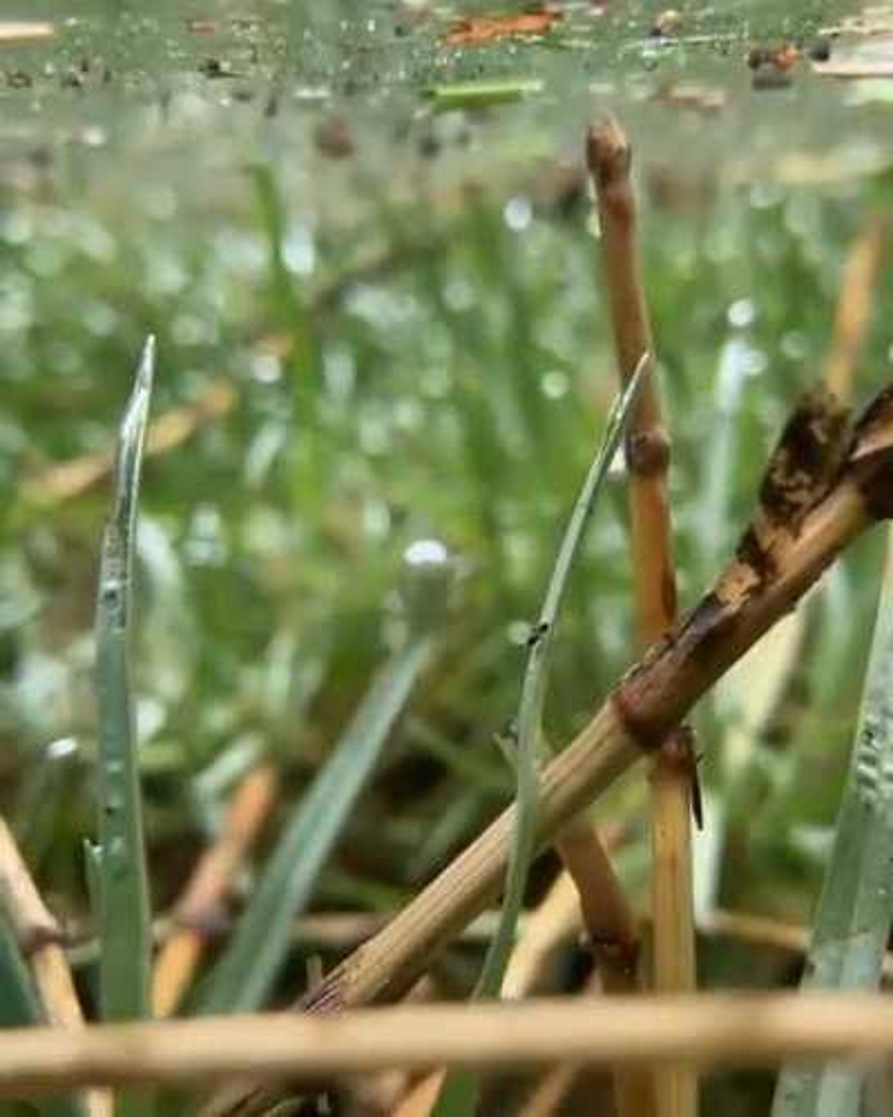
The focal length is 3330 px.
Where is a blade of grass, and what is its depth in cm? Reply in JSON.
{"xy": [123, 733], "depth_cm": 21.1}
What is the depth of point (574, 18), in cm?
29.5
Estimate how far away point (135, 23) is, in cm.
30.0
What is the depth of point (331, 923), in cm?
30.2
